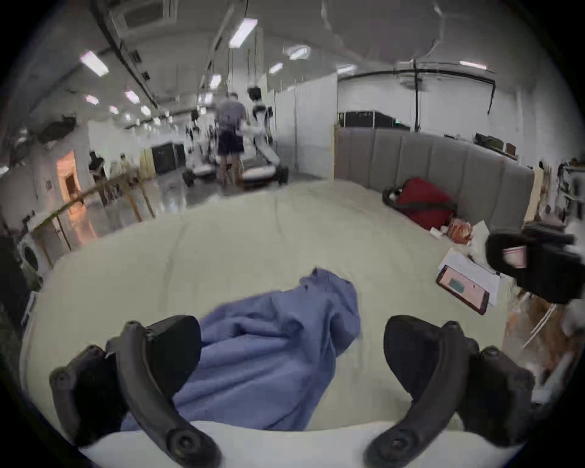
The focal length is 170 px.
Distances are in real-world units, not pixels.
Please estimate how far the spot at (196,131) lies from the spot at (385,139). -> 3.355 meters
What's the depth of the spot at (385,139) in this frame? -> 0.692 meters
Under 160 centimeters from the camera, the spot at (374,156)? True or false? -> true
